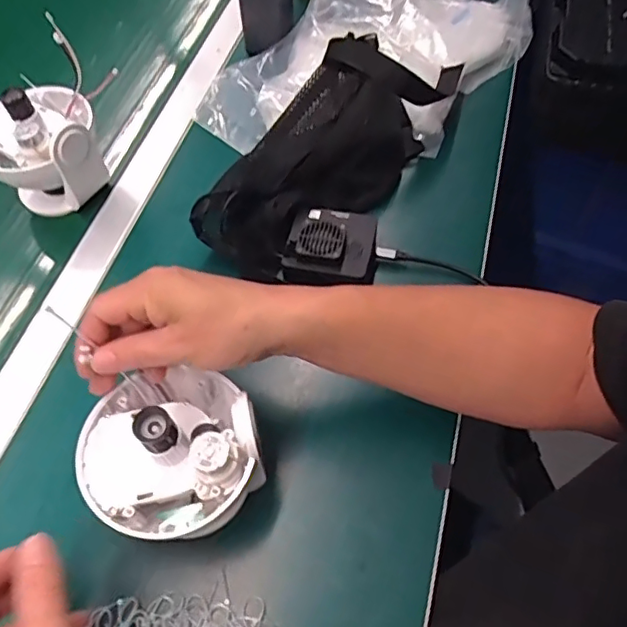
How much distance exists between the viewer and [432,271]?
1.750 feet

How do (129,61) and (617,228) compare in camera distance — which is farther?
(617,228)

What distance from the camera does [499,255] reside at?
1.093 metres

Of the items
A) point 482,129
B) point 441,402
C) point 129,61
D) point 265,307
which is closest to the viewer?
point 265,307

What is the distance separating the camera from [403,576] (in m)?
0.403

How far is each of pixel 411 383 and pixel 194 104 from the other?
0.431 metres

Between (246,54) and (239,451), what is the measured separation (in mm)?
501

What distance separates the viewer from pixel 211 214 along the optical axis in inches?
19.76

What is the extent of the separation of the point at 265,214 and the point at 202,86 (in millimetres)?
237

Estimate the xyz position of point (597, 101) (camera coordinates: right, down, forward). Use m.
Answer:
(0.363, -0.271, 0.742)

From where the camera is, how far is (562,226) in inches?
39.25

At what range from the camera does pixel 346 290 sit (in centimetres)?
37.4

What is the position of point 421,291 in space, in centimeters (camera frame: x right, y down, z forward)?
(7.3, -1.5, 39.0)

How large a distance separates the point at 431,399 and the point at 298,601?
167 millimetres

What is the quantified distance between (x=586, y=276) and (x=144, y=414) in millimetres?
967

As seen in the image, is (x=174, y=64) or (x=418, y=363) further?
(x=174, y=64)

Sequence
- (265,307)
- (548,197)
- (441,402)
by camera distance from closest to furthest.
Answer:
1. (265,307)
2. (441,402)
3. (548,197)

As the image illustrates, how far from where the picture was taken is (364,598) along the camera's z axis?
0.398 metres

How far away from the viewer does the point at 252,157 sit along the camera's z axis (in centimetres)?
51.0

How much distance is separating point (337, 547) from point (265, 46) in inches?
21.31

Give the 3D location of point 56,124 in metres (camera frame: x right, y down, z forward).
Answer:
(-0.248, -0.183, 0.549)

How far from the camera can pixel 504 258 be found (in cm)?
109.5

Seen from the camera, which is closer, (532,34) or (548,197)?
(532,34)
